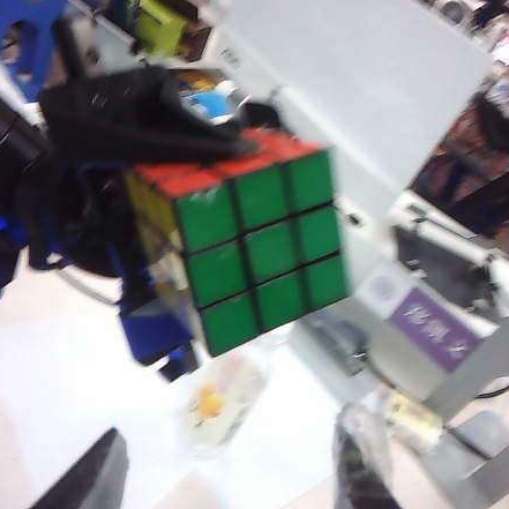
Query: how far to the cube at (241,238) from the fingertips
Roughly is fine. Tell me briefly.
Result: approx 75 mm
